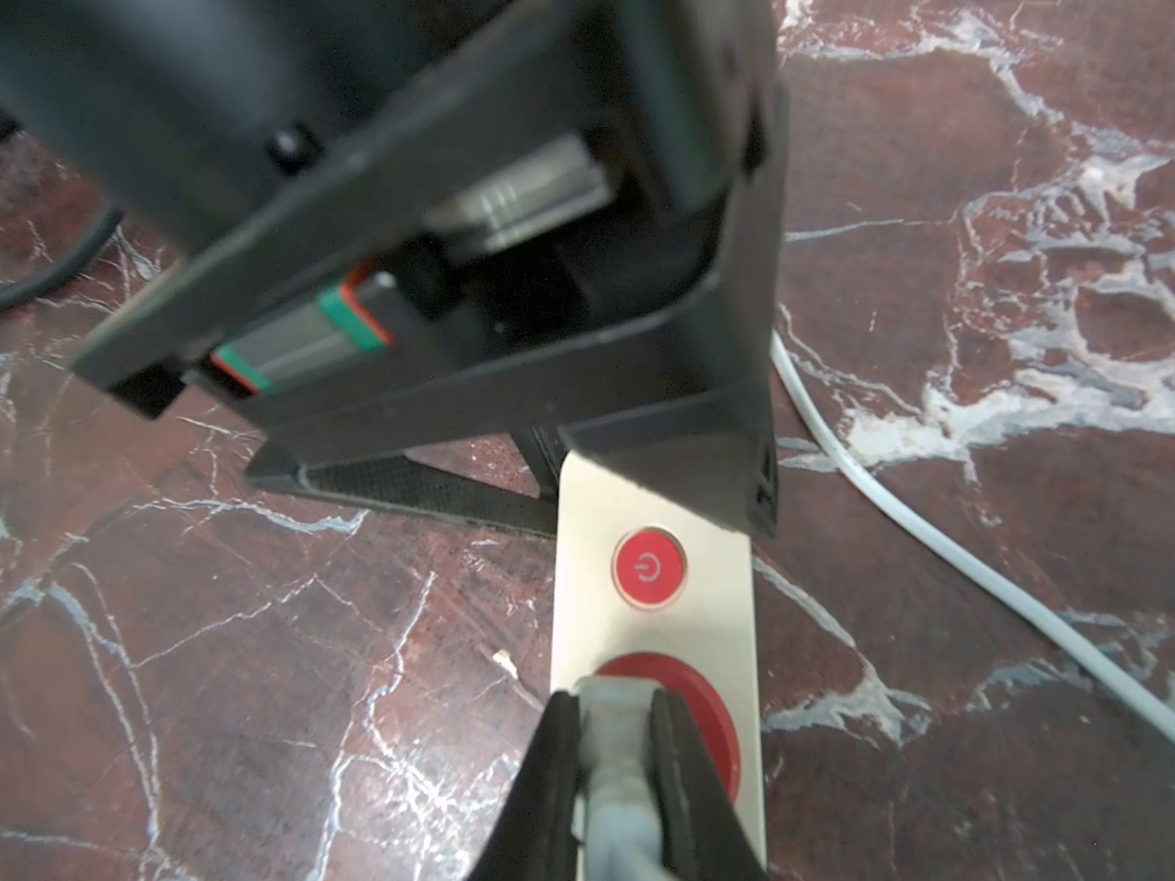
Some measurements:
Query: Planning a pinch grasp on the round red button at pixel (648, 567): how wide is it? Report lengths in inches. Leave out the unit.
Result: 0.6
